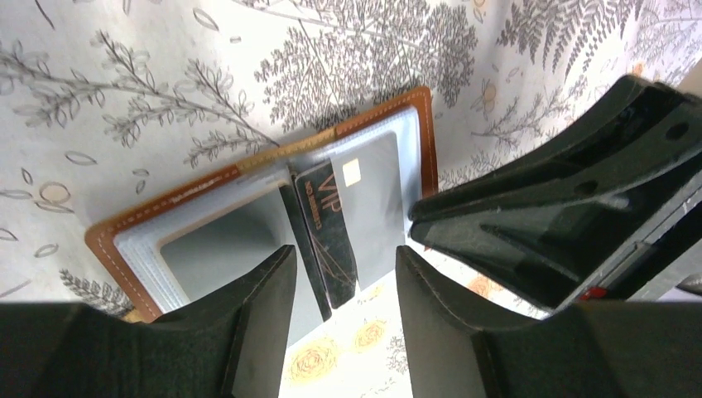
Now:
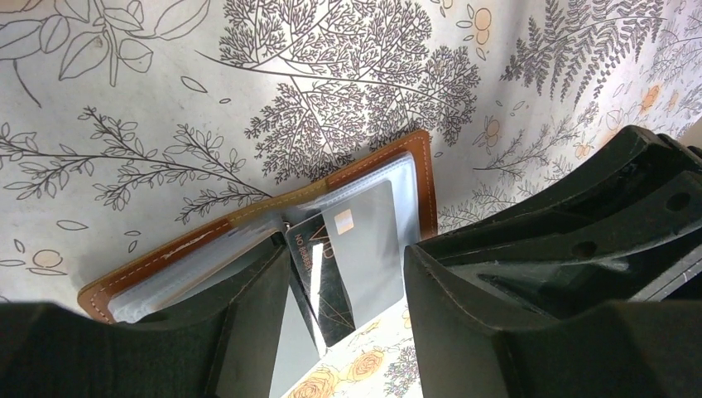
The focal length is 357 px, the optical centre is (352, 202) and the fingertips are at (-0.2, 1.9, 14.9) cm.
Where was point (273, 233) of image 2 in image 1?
[282, 185]
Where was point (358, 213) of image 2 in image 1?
[365, 165]
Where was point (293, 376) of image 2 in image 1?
[297, 334]
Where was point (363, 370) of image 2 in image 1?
[366, 341]
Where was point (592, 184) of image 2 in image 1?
[591, 132]
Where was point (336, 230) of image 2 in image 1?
[344, 181]
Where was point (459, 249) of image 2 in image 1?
[461, 202]
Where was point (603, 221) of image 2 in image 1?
[603, 161]
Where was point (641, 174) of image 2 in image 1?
[638, 119]
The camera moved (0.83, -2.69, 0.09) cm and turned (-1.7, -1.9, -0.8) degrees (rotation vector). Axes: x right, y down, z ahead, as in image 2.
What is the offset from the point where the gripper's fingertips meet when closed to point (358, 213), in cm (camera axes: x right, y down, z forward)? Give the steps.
Same point in image 1: (365, 165)
Lens distortion: small
With the camera's turn undone = (365, 165) rotated by (1.7, 1.9, 0.8) degrees = (378, 154)
Disparity in y = 154 − 213 = -59 px
Pixels from centre = 154 − 202 = -48 px
Depth = (focal length × move down − pixels from centre × move ahead) ÷ disparity = (357 × (-2.69) − (-48) × 0.09) ÷ (-59) = (-960.33 − (-4.32)) ÷ (-59) = -956.01 ÷ (-59) = 16.2 cm
Right of the camera = (x − centre x) × depth ÷ focal length = (358 − 352) × 16.2 ÷ 357 = 0.3 cm
Down from the camera = (y − centre y) × depth ÷ focal length = (213 − 202) × 16.2 ÷ 357 = 0.5 cm
Offset = (right, down, depth) − fingertips = (0.3, 0.5, 16.2) − (-0.2, 1.9, 14.9) = (0.5, -1.4, 1.3) cm
Would the fingertips close on that exact spot? no
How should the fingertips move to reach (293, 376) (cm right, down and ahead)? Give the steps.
Same point in image 1: (297, 334)
Lens distortion: small
With the camera's turn undone = (297, 334) rotated by (1.7, 1.9, 0.8) degrees = (308, 321)
Disparity in y = 321 − 376 = -55 px
Pixels from centre = 321 − 202 = 119 px
Depth = (focal length × move down − pixels from centre × move ahead) ÷ disparity = (357 × (-2.69) − 119 × 0.09) ÷ (-55) = (-960.33 − 10.71) ÷ (-55) = -971.04 ÷ (-55) = 17.7 cm
Right of the camera = (x − centre x) × depth ÷ focal length = (293 − 352) × 17.7 ÷ 357 = -2.9 cm
Down from the camera = (y − centre y) × depth ÷ focal length = (376 − 202) × 17.7 ÷ 357 = 8.6 cm
Offset = (right, down, depth) − fingertips = (-2.9, 8.6, 17.7) − (-0.2, 1.9, 14.9) = (-2.7, 6.7, 2.8) cm
Would the fingertips close on that exact spot? no
